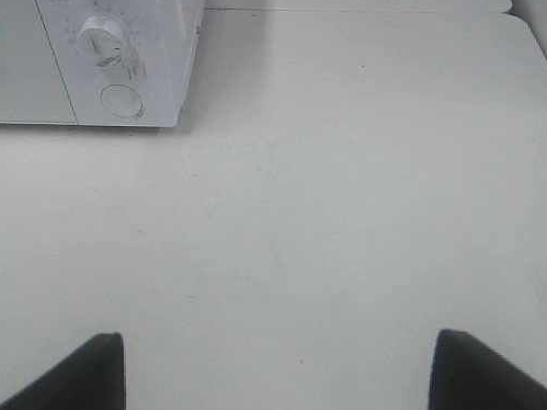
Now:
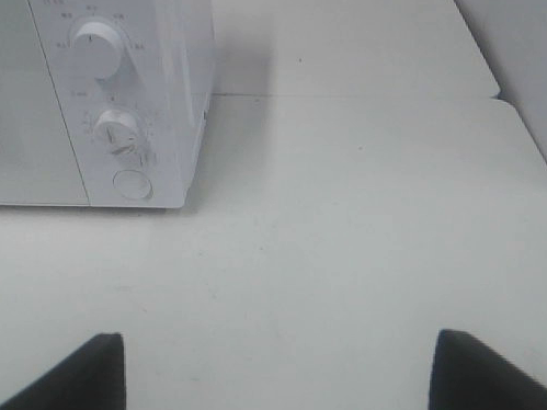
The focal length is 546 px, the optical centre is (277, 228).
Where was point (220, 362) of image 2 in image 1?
[216, 282]
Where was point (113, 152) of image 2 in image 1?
[99, 64]
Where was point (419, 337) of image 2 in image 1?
[418, 257]
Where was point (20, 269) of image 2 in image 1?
[8, 189]
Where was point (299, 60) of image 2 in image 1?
out of view
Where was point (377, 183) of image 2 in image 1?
[380, 102]
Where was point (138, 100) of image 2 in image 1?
[124, 5]
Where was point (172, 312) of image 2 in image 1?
[167, 233]
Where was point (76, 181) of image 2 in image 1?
[62, 97]
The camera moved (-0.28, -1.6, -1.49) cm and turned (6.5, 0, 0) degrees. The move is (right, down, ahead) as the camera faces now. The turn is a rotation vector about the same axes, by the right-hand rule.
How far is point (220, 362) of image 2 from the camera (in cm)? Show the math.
Same point in image 1: (216, 282)
Lens distortion: small
Corrected for the turn = (216, 282) rotated by (-6.5, 0, 0) degrees = (215, 346)
Disparity in y = 346 - 362 = -16 px
Pixels from centre = 346 - 228 = 118 px
Depth = (focal length · move down - pixels from centre · move ahead) / disparity = (546 · (-1.6) - 118 · (-1.49)) / (-16) = (-873.6 - (-175.82)) / (-16) = -697.78 / (-16) = 43.6 cm
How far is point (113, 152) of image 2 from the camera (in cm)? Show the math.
Same point in image 1: (99, 64)
Lens distortion: small
Corrected for the turn = (99, 64) rotated by (-6.5, 0, 0) degrees = (104, 130)
Disparity in y = 130 - 152 = -22 px
Pixels from centre = 130 - 228 = -98 px
Depth = (focal length · move down - pixels from centre · move ahead) / disparity = (546 · (-1.6) - (-98) · (-1.49)) / (-22) = (-873.6 - 146.02) / (-22) = -1019.62 / (-22) = 46.3 cm
